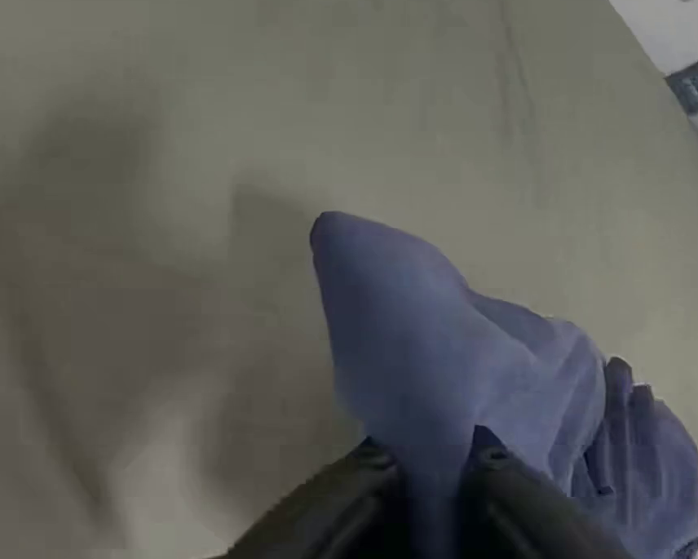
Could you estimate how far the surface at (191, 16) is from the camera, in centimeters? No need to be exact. 20 cm.
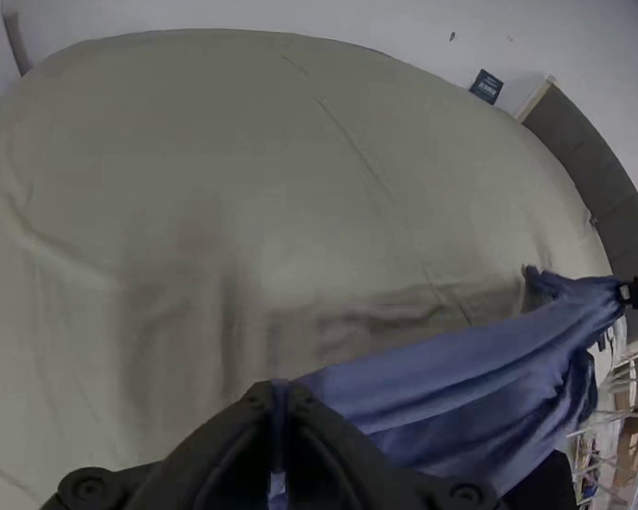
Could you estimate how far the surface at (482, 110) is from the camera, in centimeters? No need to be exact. 80 cm.
